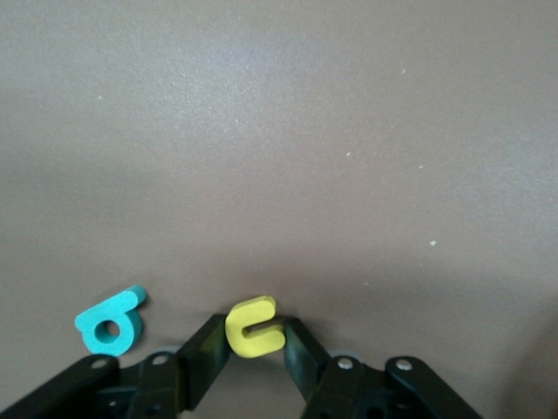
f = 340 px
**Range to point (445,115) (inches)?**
5.7

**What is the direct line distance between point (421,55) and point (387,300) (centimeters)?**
10.7

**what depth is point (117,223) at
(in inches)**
6.1

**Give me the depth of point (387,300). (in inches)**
5.9

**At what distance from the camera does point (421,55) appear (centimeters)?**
14.3

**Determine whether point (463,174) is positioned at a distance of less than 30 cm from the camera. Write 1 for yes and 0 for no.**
1

